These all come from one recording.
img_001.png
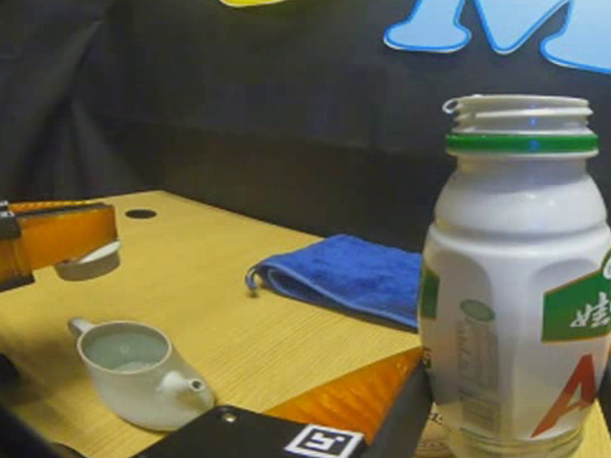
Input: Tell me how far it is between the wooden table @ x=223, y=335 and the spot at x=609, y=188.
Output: ~0.464 m
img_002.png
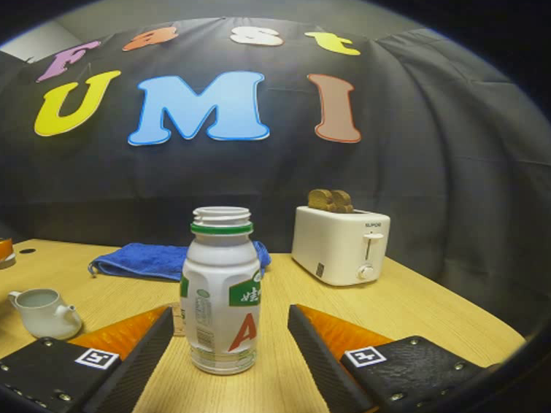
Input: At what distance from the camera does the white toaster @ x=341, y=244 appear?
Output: ~0.365 m
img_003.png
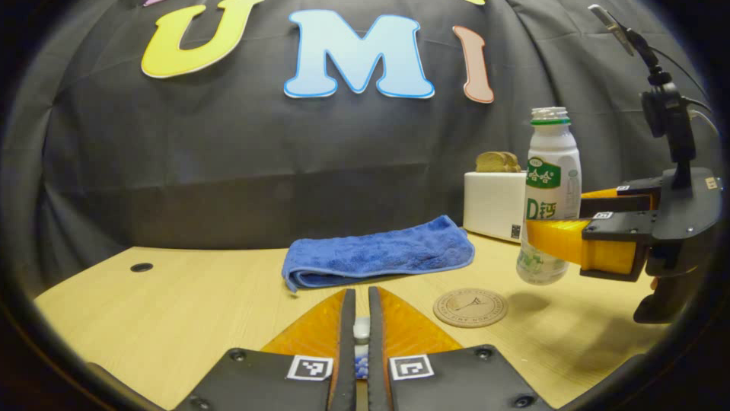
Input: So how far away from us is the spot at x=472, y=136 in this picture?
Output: ~0.620 m
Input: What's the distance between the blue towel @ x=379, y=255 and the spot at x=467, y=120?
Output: ~0.488 m
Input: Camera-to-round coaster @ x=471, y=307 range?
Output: ~0.248 m
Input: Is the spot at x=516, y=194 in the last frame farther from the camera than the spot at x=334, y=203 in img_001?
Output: no
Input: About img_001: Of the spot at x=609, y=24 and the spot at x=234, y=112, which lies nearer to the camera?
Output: the spot at x=609, y=24
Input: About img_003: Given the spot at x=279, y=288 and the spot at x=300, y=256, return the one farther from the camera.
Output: the spot at x=300, y=256
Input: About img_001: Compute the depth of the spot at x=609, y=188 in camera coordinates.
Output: ~0.350 m
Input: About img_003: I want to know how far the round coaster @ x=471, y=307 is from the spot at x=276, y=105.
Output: ~0.570 m
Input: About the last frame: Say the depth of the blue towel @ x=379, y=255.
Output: ~0.410 m
